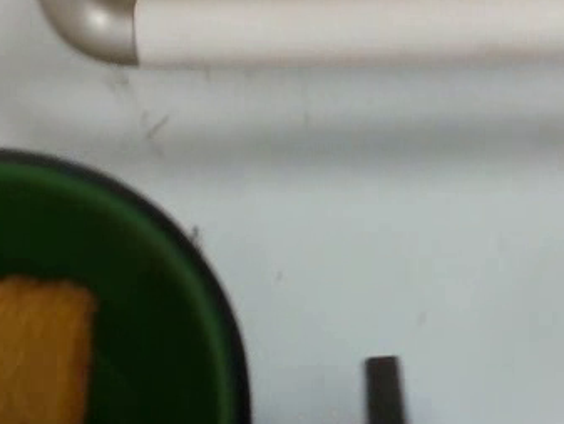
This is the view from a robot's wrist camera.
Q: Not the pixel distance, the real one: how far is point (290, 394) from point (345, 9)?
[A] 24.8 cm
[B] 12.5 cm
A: B
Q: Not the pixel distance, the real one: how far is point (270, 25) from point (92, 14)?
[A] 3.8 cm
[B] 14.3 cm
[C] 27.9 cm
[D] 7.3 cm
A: A
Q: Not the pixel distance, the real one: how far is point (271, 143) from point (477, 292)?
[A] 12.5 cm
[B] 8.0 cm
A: B
